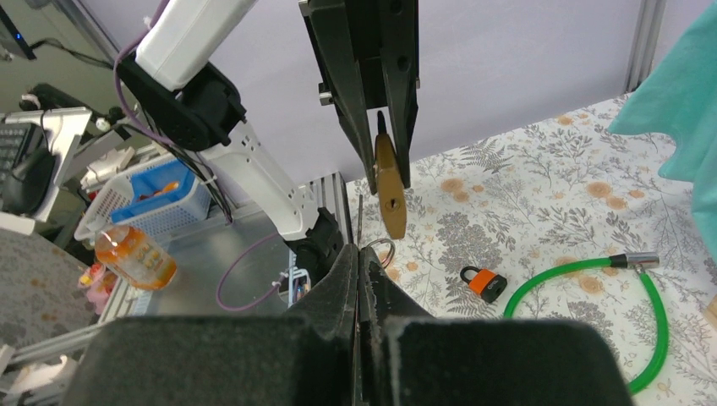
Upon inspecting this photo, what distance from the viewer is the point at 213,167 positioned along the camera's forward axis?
0.866 meters

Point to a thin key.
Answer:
(358,222)

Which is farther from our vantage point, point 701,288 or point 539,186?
point 539,186

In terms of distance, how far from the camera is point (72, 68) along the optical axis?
1.942 meters

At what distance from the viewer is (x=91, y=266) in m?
2.082

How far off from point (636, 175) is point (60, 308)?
255.2 cm

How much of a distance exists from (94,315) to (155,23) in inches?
92.64

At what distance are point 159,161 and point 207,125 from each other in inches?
27.33

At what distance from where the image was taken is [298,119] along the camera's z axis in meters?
0.816

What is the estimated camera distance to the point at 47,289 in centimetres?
191.8

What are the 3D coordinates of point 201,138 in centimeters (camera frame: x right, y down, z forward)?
(-19.3, -8.3, 43.8)

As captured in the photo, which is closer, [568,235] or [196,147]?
[196,147]

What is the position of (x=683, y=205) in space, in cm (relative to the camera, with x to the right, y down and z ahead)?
(51.7, -0.3, 58.0)

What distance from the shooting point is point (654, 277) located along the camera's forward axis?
517 millimetres

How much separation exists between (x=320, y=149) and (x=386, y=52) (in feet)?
2.189

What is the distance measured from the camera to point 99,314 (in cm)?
207.7

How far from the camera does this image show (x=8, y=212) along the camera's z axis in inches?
20.59

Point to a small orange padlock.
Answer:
[484,283]

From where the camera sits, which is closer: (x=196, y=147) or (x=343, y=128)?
(x=343, y=128)
